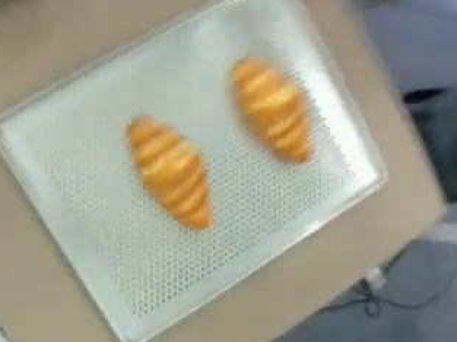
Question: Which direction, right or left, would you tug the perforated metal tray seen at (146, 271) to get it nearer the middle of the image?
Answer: Right.

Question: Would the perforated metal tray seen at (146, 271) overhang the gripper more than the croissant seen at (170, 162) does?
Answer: Yes.

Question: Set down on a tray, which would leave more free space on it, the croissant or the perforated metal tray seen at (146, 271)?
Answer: The croissant.

